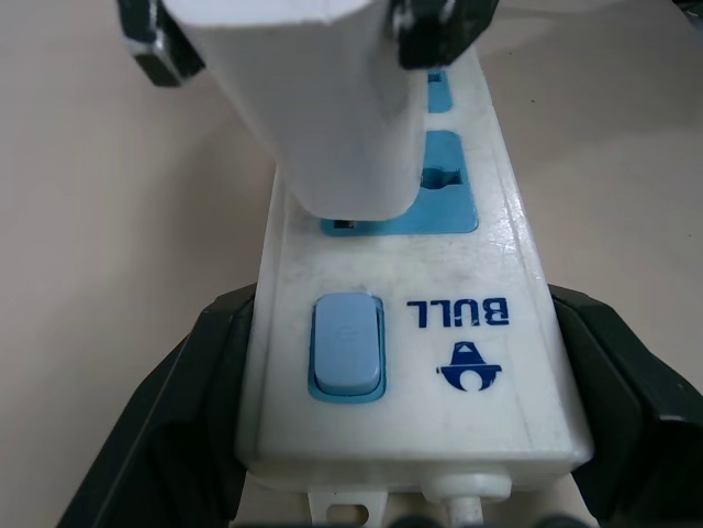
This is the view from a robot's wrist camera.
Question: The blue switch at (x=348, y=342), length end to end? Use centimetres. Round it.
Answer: 2 centimetres, roughly.

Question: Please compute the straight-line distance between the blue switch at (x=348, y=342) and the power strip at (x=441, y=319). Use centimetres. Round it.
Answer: Somewhere around 2 centimetres.

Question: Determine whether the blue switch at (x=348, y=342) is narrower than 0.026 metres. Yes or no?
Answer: Yes.

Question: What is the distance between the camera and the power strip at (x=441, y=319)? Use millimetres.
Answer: Somewhere near 79 millimetres.

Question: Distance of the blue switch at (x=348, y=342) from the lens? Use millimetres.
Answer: 75 millimetres, roughly.

